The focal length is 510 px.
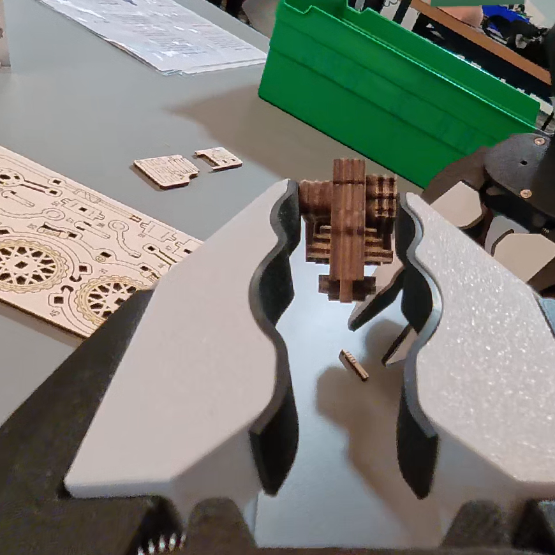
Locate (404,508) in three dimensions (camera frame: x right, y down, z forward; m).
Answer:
(0.052, 0.090, 0.205)

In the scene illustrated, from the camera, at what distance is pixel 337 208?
13.4cm

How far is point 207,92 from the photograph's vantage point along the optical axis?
469 millimetres

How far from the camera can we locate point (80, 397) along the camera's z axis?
0.266ft

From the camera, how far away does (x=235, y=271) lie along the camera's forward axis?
102 mm

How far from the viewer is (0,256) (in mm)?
233

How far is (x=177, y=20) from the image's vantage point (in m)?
0.60

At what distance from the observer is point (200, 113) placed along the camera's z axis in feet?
1.40

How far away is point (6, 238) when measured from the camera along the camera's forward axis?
242 millimetres

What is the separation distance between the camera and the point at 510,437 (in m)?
0.07
